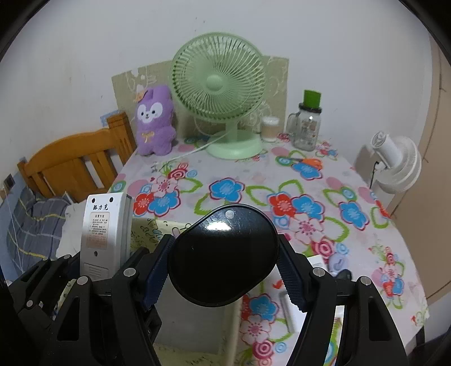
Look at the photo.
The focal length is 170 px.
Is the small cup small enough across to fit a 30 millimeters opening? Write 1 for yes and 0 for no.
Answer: 0
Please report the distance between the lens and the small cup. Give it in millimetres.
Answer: 506 millimeters
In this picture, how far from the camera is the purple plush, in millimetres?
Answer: 446 millimeters
